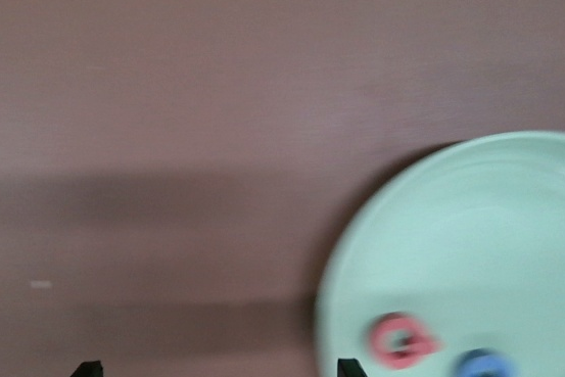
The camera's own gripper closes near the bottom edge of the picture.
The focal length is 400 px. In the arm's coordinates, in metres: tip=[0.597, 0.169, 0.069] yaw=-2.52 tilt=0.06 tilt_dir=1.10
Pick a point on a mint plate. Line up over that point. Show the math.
Mint plate: at (490, 231)
Where the gripper would land: (233, 305)
Gap right in the image ≈ 0.146 m
Gap up in the image ≈ 0.044 m
Image right, in the arm's axes = (cos(yaw), sin(yaw)) = (cos(-2.52), sin(-2.52)) = (-0.813, -0.582)
Image up, in the arm's axes = (-sin(yaw), cos(yaw)) = (0.582, -0.813)
Move = gap right * image right + gap up * image up = 0.146 * (-0.813, -0.582) + 0.044 * (0.582, -0.813) = (-0.093, -0.121) m
New position = tip + move = (0.597, 0.169) + (-0.093, -0.121) = (0.504, 0.048) m
Distance to move = sqrt((-0.093)^2 + (-0.121)^2) = 0.153 m
Lined up before the move (within 0.02 m)? 0.153 >= 0.02, so no
